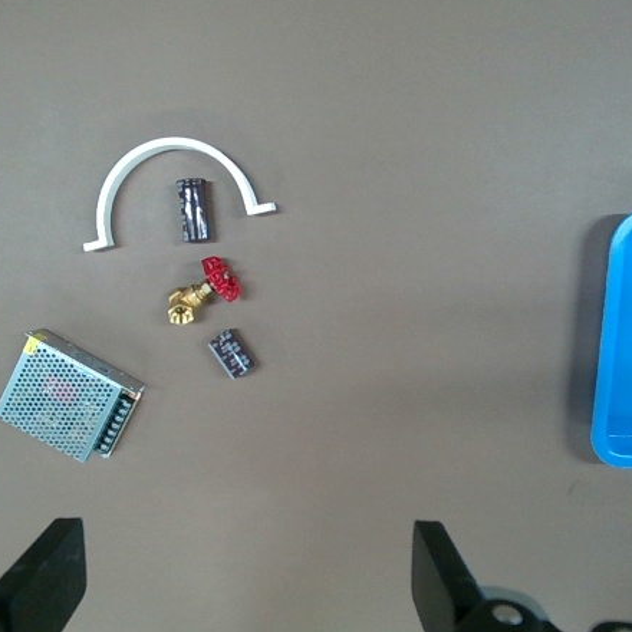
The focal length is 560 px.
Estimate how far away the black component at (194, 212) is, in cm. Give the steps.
True size: about 6.4 cm
Endpoints: (191, 178), (197, 242)
Size in pixels = sqrt((197 - 191)^2 + (242 - 178)^2) = 64 px
Depth = focal length * true size / size in pixels = 560 * 6.4 / 64 = 56.0 cm
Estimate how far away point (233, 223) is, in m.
0.580
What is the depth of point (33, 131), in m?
0.572
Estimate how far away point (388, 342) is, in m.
0.595
